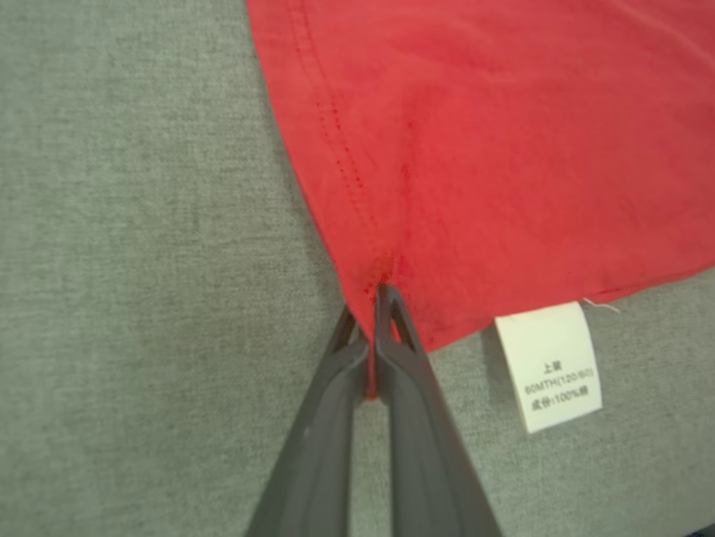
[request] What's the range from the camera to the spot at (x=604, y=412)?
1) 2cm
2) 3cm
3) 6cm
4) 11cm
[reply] 4)
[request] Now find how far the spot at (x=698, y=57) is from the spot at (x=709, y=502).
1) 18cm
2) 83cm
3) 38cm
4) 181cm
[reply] 1)
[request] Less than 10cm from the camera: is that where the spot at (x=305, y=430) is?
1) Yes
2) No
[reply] 1)
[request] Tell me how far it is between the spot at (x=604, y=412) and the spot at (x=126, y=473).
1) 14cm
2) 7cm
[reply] 1)
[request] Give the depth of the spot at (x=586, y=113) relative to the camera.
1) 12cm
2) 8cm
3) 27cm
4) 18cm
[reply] 1)
